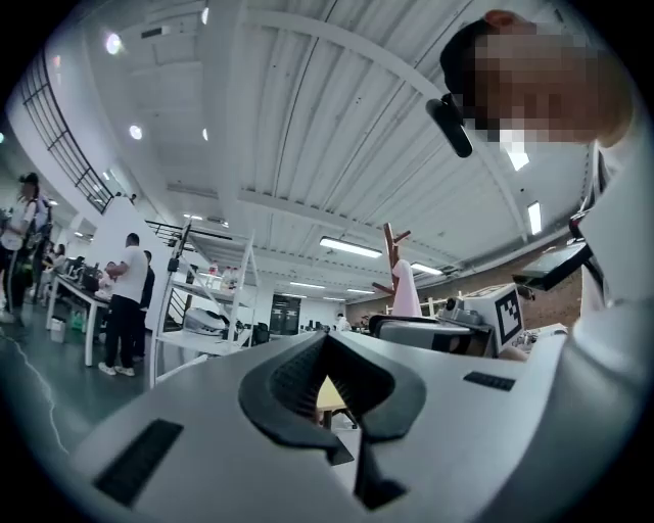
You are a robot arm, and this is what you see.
So how far away from us is the wooden coat rack seen at column 393, row 244 in this picture?
Options: 1.19 metres | 2.44 metres | 0.58 metres | 0.29 metres

0.58 metres

what is distance between the spot at pixel column 428, row 248 and the spot at pixel column 304, row 306
Options: 5.71 metres | 3.84 metres | 2.58 metres | 1.74 metres

3.84 metres

Can you estimate how far the wooden coat rack seen at column 393, row 244 is from the spot at pixel column 319, row 250?
Options: 3.16 metres | 1.88 metres

3.16 metres

What's the z-distance of the spot at pixel column 304, row 306 from the camera?
Options: 2.61 metres | 8.53 metres | 15.40 metres | 4.72 metres

4.72 metres

I need to know which of the spot at pixel column 238, row 203 and the spot at pixel column 428, row 248 is farther from the camera.
Options: the spot at pixel column 428, row 248 | the spot at pixel column 238, row 203

the spot at pixel column 428, row 248

For this photo, is the spot at pixel column 238, row 293 or the spot at pixel column 199, row 249 closer to the camera?
Options: the spot at pixel column 238, row 293 | the spot at pixel column 199, row 249

the spot at pixel column 238, row 293

